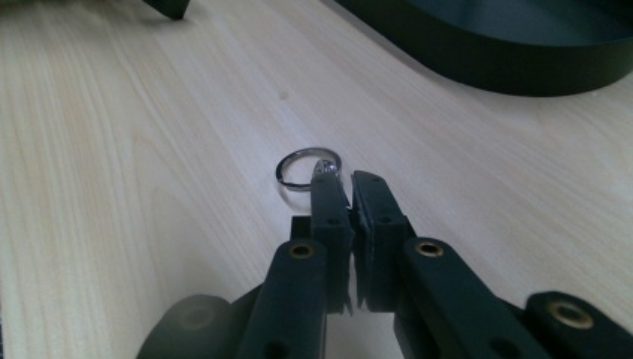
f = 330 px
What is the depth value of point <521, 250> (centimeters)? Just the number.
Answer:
12.4
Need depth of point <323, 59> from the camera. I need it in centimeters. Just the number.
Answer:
19.6
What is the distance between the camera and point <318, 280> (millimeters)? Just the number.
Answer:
61
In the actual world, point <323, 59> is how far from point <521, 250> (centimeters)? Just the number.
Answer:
14.4
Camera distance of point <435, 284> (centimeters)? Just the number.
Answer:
5.9
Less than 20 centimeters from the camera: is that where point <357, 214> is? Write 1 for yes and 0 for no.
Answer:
1
